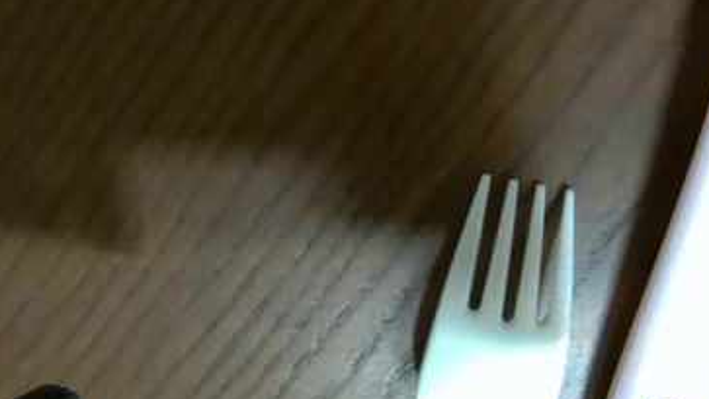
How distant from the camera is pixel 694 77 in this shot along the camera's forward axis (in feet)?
0.359

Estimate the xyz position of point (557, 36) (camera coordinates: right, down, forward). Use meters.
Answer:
(0.035, -0.028, 0.109)

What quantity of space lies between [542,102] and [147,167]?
0.240ft

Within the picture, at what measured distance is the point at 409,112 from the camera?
0.373 ft

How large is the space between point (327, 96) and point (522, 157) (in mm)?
37

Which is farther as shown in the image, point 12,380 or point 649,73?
point 12,380

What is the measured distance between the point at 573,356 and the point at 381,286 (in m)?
0.041

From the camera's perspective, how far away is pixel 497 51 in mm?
110

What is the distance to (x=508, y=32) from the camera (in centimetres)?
10.9

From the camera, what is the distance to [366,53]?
111 millimetres

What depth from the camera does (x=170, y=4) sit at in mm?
111

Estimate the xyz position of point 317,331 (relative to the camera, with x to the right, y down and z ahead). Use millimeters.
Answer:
(-7, 26, 126)

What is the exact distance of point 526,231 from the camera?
4.64 inches

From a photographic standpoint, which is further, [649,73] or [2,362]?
[2,362]

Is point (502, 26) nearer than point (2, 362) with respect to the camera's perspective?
Yes

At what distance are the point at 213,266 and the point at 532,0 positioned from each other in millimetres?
76

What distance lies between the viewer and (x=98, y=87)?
0.378 ft

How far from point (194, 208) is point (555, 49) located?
0.235 ft

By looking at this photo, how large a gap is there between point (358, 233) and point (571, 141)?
4.2 centimetres

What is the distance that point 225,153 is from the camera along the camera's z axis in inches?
4.62

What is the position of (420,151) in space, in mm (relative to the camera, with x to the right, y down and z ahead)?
(12, -9, 115)
